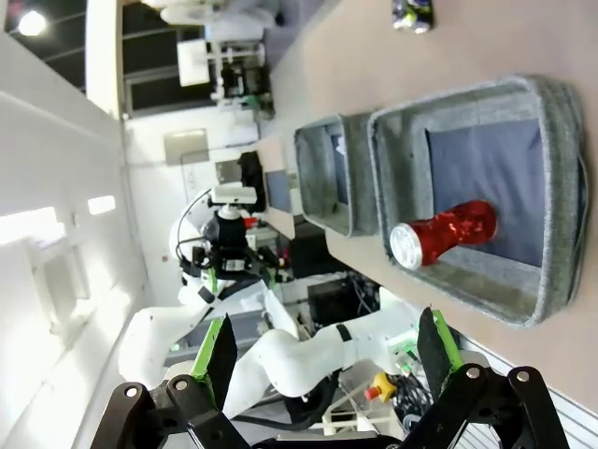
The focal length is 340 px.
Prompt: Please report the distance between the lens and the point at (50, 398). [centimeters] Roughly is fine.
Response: 169

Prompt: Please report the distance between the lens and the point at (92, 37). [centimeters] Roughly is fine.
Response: 439

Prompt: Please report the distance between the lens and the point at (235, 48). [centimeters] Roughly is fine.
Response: 424

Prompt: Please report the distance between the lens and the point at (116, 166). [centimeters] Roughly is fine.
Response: 466

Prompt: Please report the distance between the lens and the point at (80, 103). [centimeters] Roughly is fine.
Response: 335

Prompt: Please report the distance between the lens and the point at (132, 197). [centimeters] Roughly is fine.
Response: 520

